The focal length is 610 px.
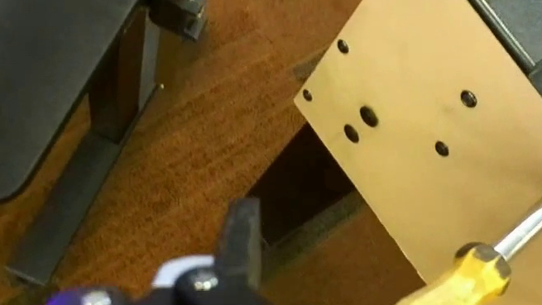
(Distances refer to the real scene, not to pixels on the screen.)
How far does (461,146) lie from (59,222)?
0.779m

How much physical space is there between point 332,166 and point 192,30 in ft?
1.051

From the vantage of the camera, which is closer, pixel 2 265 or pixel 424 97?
pixel 424 97

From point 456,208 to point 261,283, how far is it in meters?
0.727

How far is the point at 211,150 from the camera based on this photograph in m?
1.300

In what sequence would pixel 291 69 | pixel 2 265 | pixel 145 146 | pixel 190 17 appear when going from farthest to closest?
pixel 291 69, pixel 145 146, pixel 2 265, pixel 190 17

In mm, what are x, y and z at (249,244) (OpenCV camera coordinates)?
(-5, 20, 133)

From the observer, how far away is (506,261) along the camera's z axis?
35.4cm

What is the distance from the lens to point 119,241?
1.196 meters

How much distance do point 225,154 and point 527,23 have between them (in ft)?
3.163

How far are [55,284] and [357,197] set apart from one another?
2.014 ft

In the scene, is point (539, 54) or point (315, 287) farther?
point (315, 287)

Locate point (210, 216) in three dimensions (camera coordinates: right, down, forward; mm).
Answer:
(-123, 133, 1255)

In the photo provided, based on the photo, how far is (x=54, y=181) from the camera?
1.121 m

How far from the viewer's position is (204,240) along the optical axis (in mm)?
1237

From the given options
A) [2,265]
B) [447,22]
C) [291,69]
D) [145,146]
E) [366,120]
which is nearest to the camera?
[447,22]

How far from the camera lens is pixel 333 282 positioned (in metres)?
1.220

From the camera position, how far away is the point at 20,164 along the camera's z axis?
0.348 meters

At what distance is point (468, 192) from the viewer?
0.485 m

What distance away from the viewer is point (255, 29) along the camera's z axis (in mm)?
1412

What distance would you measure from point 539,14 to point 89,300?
36.5 centimetres

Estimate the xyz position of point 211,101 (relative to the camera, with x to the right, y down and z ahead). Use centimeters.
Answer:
(-12.8, -11.2, 133.4)

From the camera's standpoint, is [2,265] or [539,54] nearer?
[539,54]
